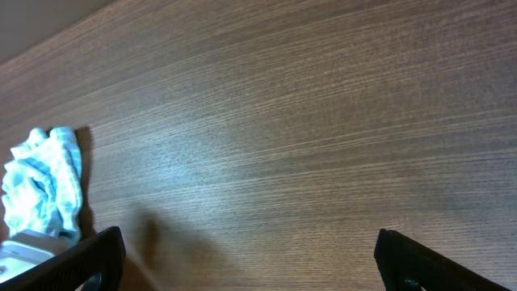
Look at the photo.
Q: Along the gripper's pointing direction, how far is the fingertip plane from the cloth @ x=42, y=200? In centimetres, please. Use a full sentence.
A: Moving straight along its axis, the tool tip reaches the level of the cloth @ x=42, y=200 after 18.4 centimeters.
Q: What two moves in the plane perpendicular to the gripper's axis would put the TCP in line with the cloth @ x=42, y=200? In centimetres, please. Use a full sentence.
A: The alignment correction needed for the cloth @ x=42, y=200 in the gripper's frame is 26.0 centimeters to the left and 12.1 centimeters down.
